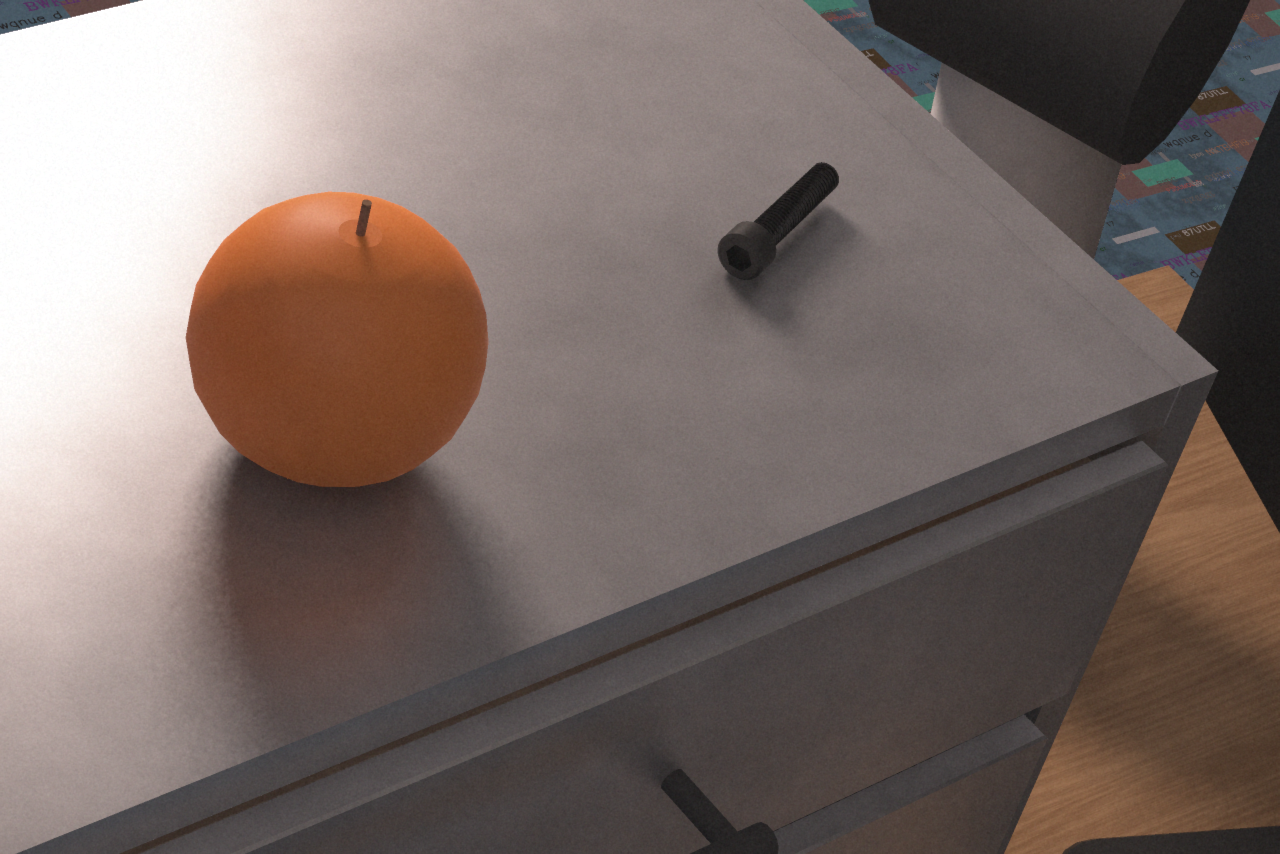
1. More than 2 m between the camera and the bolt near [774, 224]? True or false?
False
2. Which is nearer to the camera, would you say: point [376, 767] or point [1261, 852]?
Point [376, 767] is closer to the camera.
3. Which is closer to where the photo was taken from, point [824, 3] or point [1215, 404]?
Going with point [1215, 404].
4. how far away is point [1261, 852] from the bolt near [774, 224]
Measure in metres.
0.5 m
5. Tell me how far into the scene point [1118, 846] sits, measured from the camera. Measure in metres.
The camera is 1.4 m from point [1118, 846].
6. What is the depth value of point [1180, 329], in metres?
It's about 1.4 m away.
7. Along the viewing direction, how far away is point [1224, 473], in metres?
It's 1.6 m away.
